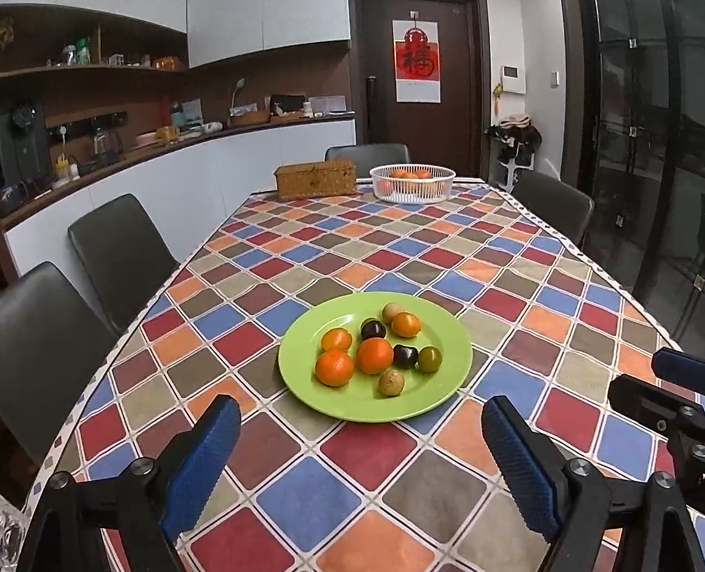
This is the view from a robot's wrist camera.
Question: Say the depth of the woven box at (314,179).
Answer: approximately 100.4 cm

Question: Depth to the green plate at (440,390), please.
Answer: approximately 31.0 cm

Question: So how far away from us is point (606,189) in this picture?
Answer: approximately 143.7 cm

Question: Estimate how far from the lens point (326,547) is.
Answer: approximately 19.5 cm

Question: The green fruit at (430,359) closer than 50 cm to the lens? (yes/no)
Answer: yes

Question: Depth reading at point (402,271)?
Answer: approximately 56.3 cm

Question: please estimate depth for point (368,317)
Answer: approximately 43.9 cm

